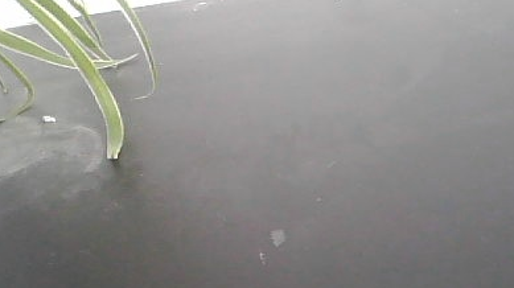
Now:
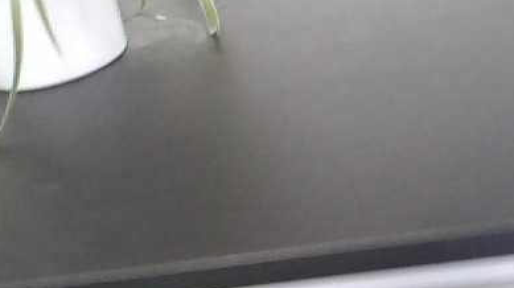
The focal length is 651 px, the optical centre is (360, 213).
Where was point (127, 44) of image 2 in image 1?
out of view
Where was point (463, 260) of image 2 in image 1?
out of view
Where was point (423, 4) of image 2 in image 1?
[408, 115]
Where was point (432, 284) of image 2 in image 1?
out of view
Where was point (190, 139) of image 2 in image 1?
out of view
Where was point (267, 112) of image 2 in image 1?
out of view
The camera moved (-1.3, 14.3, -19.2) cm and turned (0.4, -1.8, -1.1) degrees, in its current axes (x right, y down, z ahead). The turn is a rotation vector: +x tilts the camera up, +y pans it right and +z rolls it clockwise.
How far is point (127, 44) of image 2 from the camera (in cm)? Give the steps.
Match in image 1: out of view, so can't triangulate
Depth by eye ≈ 67.6 cm
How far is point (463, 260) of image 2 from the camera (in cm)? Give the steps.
Match in image 1: out of view, so can't triangulate
Depth by eye ≈ 36.3 cm
